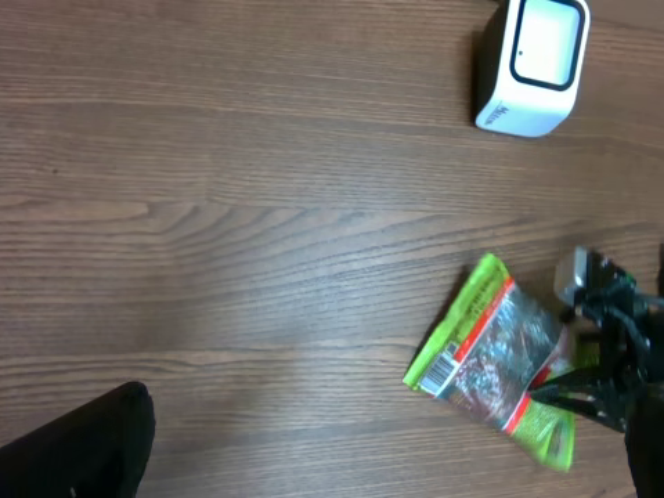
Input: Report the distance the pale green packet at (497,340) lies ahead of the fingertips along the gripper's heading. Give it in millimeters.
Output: The remaining forward travel before the fingers are even with the pale green packet at (497,340) is 258 mm.
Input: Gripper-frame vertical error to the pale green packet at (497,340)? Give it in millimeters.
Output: In the tool frame, the vertical correction needed to align with the pale green packet at (497,340) is 180 mm down.
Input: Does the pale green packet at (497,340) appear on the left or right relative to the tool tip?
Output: Relative to the end effector, the pale green packet at (497,340) falls on the right.
